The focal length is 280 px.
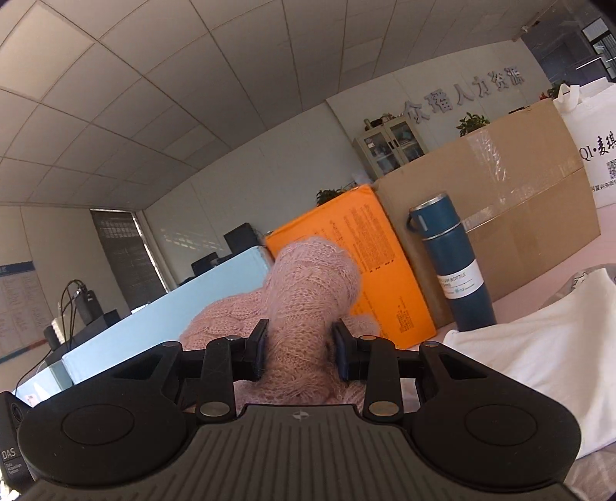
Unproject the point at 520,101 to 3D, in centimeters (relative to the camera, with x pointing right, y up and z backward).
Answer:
(381.2, 266.1, -325.1)

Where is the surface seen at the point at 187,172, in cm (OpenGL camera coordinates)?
(-163.6, 124.0, -391.5)

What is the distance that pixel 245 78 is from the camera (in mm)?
2434

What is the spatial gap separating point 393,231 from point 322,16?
8.302 ft

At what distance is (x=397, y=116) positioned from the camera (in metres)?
3.593

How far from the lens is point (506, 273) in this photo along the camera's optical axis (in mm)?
398

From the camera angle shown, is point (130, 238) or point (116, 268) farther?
point (130, 238)

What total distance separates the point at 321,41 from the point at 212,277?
288.1cm

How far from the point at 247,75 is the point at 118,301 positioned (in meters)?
2.898

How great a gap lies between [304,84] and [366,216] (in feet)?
10.839

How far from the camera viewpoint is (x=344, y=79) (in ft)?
10.928

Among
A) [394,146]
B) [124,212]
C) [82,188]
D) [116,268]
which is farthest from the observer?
[124,212]

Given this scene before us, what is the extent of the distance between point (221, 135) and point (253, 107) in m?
0.580

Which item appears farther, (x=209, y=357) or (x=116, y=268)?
(x=116, y=268)

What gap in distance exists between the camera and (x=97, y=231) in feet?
10.023

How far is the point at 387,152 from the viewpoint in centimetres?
348.1

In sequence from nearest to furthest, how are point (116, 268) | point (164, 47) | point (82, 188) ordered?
point (164, 47) → point (82, 188) → point (116, 268)

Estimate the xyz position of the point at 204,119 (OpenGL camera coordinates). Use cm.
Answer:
(-103.7, 151.6, -281.2)

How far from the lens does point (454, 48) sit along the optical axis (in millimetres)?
3142

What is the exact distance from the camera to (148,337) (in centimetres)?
41.6

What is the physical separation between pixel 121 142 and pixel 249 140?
205.8 centimetres

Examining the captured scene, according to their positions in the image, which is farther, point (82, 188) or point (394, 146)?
point (394, 146)

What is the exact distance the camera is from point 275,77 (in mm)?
2657
